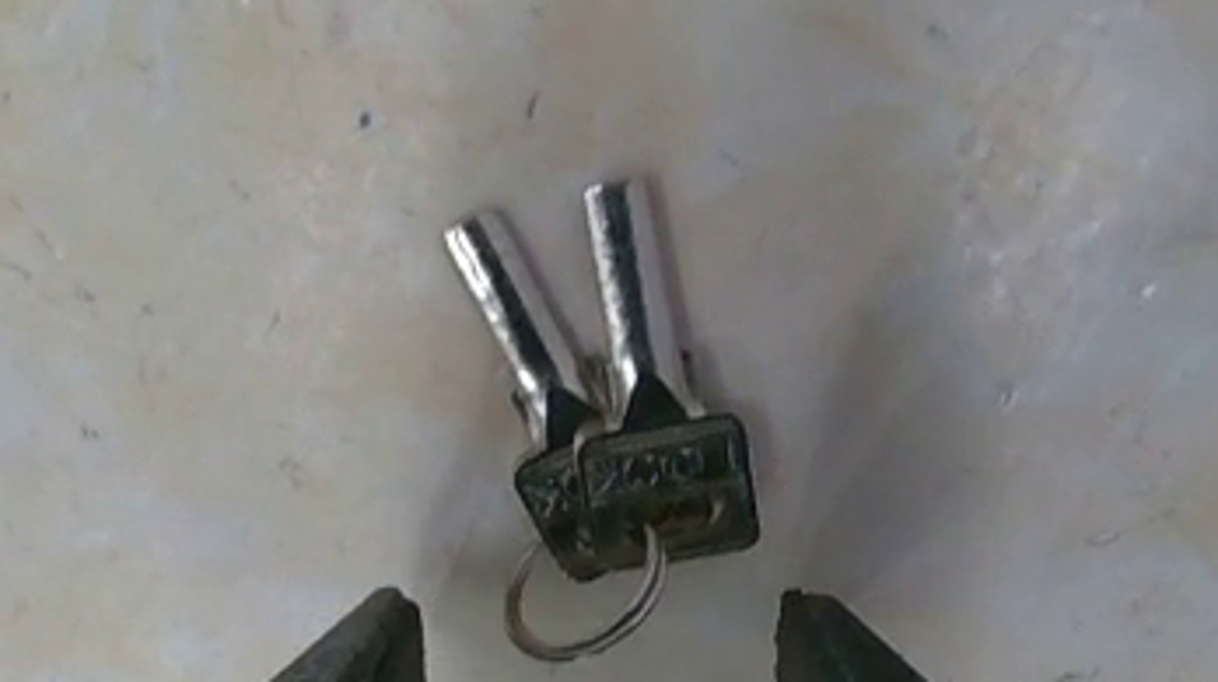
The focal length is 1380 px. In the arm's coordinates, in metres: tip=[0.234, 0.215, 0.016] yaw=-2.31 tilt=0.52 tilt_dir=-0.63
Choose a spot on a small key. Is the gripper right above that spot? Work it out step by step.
Small key: at (670, 470)
Going straight down, the gripper lands at: (612, 591)
Offset right in the picture ≈ 0.007 m
Offset up in the picture ≈ 0.017 m
Picture right, in the arm's axes = (cos(yaw), sin(yaw)) = (cos(-2.31), sin(-2.31)) = (-0.674, -0.739)
Picture up, in the arm's axes = (-sin(yaw), cos(yaw)) = (0.739, -0.674)
Move = offset right · picture right + offset up · picture up = 0.007 · (-0.674, -0.739) + 0.017 · (0.739, -0.674) = (0.008, -0.017) m
New position = tip + move = (0.234, 0.215) + (0.008, -0.017) = (0.242, 0.198) m
Length of the move = √(0.008² + (-0.017)²) = 0.019 m
Lined up (within 0.02 m)? 0.019 < 0.02, so yes
